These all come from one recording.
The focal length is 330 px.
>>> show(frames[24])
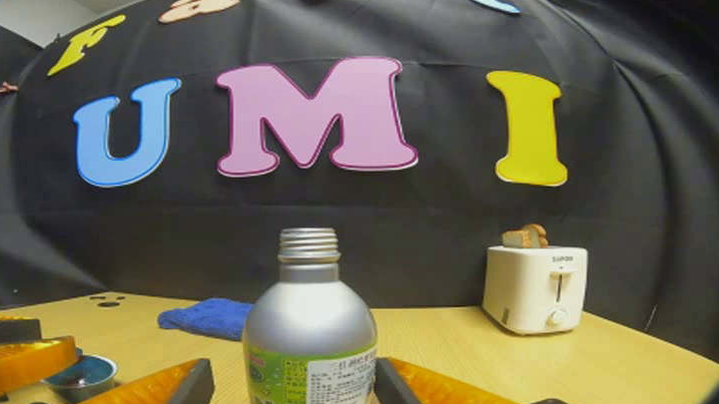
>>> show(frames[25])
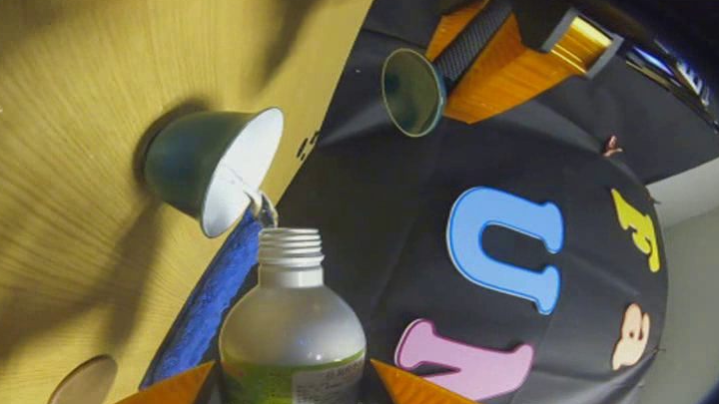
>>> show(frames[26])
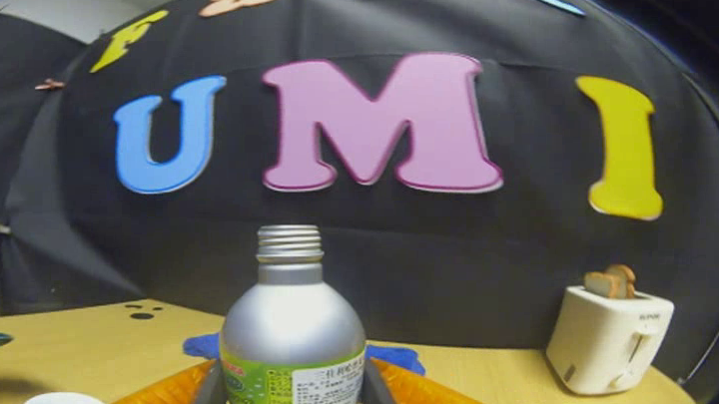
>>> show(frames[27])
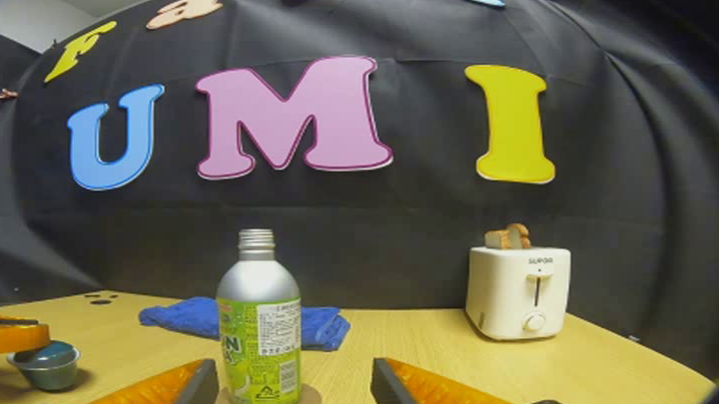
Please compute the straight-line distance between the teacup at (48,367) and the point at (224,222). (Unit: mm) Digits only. 448
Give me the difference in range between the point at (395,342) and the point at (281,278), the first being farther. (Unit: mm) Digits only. 180
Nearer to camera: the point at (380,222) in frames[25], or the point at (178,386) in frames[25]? point at (178,386) in frames[25]
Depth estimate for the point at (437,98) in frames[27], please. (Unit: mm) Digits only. 576
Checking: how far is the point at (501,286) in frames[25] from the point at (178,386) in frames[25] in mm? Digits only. 597
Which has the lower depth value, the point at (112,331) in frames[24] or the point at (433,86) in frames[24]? point at (112,331) in frames[24]
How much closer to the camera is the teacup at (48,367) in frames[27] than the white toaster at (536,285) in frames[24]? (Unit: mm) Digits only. 258
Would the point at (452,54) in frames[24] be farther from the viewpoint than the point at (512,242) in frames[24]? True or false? True
